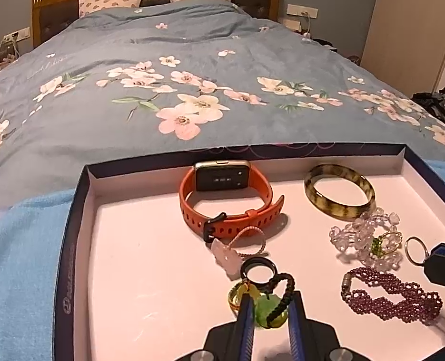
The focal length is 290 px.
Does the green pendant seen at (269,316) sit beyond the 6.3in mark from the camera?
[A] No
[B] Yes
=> A
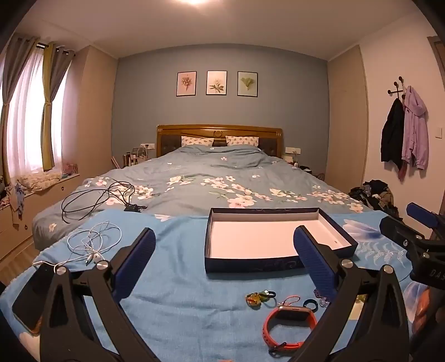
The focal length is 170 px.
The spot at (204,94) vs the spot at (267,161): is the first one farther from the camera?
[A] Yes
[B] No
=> A
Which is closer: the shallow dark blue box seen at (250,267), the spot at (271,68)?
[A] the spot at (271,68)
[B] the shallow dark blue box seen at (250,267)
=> B
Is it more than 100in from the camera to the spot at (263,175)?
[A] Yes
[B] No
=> B
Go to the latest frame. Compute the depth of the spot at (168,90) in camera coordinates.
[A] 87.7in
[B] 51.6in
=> A
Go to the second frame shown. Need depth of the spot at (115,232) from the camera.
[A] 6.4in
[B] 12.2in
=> B
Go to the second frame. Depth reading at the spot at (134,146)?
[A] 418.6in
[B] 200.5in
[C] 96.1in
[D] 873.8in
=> C
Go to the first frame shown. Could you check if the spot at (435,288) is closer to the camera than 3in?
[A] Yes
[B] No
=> B
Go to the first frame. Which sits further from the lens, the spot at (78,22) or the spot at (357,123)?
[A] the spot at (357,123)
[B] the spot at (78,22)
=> B
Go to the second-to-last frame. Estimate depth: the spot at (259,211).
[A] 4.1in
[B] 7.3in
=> B
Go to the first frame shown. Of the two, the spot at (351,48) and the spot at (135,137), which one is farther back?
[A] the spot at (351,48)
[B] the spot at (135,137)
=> A
